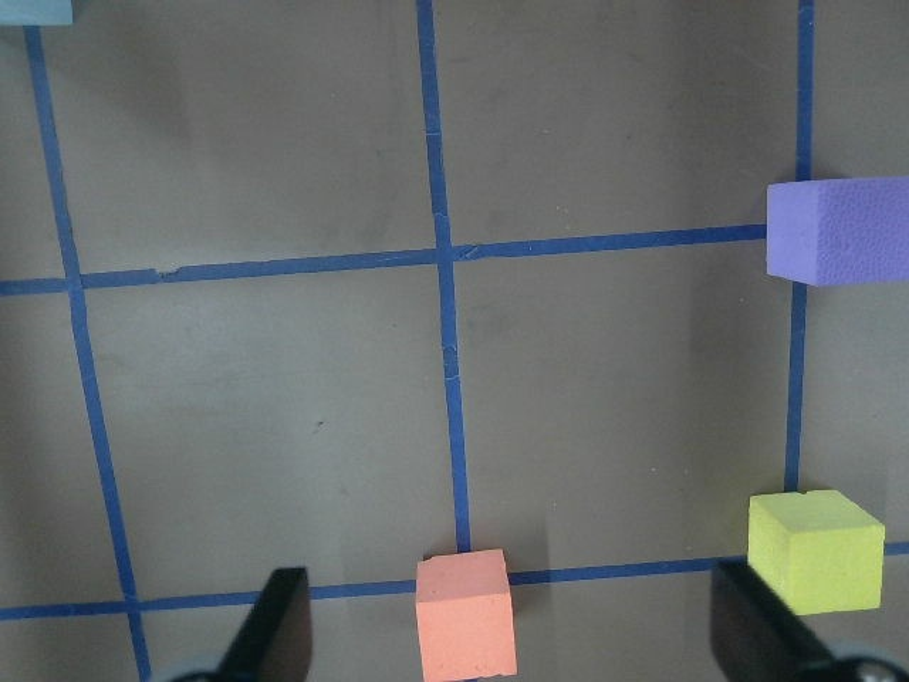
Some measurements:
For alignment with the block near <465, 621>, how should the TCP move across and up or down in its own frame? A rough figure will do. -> left by 1 cm, then down by 15 cm
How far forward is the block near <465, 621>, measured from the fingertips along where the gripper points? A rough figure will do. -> 25 cm
